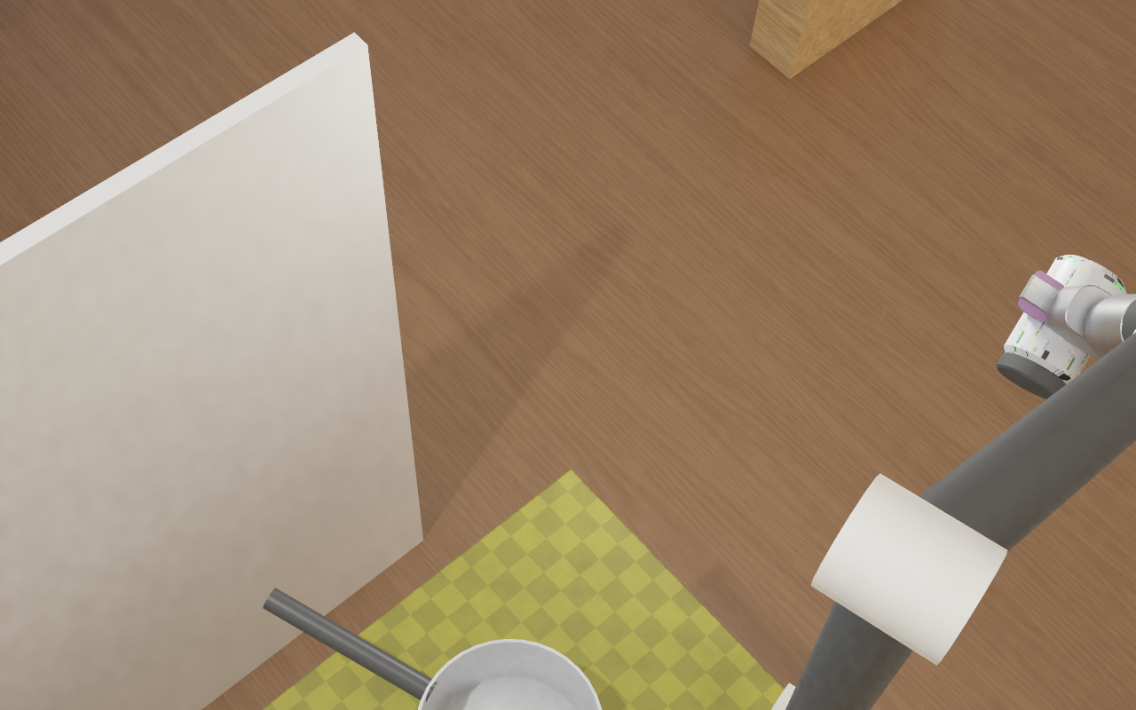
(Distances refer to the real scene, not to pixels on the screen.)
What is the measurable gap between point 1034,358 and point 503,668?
1.871 feet

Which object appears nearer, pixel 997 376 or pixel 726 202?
pixel 997 376

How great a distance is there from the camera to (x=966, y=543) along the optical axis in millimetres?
780

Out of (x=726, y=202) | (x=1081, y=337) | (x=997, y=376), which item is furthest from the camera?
(x=726, y=202)

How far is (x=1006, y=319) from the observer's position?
8.496ft

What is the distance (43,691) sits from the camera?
180.8cm

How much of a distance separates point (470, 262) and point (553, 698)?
1274mm

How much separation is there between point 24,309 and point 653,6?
6.150 feet

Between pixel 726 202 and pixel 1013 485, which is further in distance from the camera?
pixel 726 202

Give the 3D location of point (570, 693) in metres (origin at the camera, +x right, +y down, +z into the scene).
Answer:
(0.002, 0.323, 1.426)

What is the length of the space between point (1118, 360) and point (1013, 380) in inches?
14.19

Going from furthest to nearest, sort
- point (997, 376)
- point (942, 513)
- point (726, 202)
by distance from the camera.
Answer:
point (726, 202) > point (997, 376) > point (942, 513)

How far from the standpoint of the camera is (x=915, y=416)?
248.4 centimetres

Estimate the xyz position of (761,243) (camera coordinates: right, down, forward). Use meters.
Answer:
(0.342, -0.198, 2.653)

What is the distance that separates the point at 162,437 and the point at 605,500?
3.081 ft

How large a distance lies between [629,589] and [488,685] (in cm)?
17.3

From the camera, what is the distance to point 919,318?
258.5 cm

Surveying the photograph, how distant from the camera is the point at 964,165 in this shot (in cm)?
276.1

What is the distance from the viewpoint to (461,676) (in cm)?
141.3

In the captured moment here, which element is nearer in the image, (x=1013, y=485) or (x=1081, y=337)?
(x=1013, y=485)

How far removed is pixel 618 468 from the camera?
2.415m

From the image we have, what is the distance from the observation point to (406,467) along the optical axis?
6.887 feet

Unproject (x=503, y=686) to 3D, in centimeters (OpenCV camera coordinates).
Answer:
(-6.2, 32.1, 145.0)
